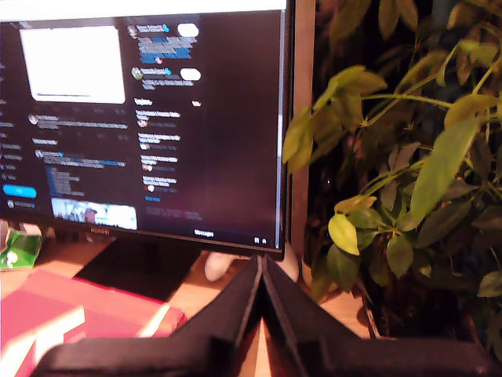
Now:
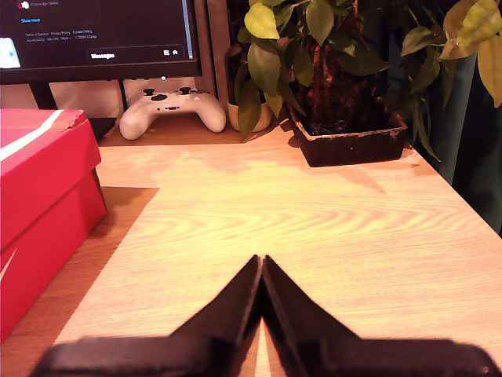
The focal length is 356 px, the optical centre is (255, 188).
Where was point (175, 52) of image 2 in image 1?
[264, 241]
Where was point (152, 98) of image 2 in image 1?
hidden
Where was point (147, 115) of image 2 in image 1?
[229, 260]
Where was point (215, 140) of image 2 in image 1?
hidden
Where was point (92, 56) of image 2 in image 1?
[195, 231]
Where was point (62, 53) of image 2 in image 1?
[172, 225]
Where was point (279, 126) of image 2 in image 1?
[349, 288]
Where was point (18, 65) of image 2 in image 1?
[135, 228]
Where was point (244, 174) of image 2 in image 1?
hidden
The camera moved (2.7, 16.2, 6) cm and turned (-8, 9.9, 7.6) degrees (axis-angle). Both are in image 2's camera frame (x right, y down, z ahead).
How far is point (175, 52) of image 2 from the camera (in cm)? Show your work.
In image 1: (264, 241)
Lens distortion: small
With the camera's turn undone = (264, 241) rotated by (8, -9.9, -7.6) degrees = (206, 194)
Parallax in y = 194 - 52 = 142 px
Pixels from centre = 194 - 188 = 6 px
Depth = (focal length · move down - pixels from centre · move ahead) / parallax = (356 · 16.2 - 6 · 6) / 142 = (5767.2 - 36) / 142 = 5731.2 / 142 = 40.4 cm
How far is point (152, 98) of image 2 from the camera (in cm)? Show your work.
In image 1: hidden, so can't triangulate
Estimated depth ≈ 55.6 cm
